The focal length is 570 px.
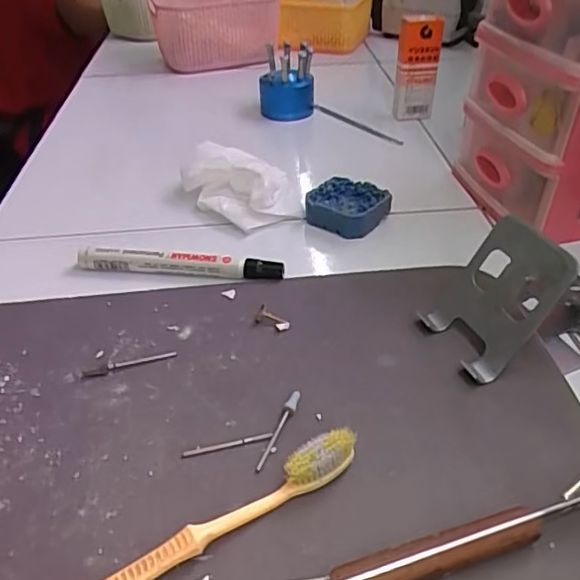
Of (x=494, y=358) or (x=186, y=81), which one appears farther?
(x=186, y=81)

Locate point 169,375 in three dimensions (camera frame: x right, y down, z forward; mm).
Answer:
(-67, 48, 316)

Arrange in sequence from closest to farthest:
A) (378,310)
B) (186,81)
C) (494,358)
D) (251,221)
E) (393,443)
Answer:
(393,443), (494,358), (378,310), (251,221), (186,81)

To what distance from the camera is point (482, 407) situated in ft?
0.970

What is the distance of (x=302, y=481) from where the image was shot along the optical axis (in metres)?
0.250

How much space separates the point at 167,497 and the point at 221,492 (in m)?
0.025

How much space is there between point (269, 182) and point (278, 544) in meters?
0.280

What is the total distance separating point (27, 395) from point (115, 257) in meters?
0.118

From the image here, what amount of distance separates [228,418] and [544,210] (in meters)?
0.260

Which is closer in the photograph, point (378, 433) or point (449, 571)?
point (449, 571)

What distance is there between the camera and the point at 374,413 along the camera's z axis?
292 mm

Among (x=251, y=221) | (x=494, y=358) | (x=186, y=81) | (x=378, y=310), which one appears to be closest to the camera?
(x=494, y=358)

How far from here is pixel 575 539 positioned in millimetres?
238

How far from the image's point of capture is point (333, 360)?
1.051 ft

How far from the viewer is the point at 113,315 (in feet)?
1.177

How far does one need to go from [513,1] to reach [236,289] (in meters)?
0.264

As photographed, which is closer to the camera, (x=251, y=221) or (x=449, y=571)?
(x=449, y=571)

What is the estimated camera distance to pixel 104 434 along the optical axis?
28.6 centimetres

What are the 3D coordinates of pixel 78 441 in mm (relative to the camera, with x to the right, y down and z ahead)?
(-105, 75, 282)

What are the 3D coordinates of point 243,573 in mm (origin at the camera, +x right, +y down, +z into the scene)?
(-19, 114, 228)

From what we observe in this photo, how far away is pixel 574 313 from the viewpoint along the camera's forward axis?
34.4cm

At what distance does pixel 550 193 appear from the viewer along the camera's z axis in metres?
0.385

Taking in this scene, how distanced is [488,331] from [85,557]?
22.9cm
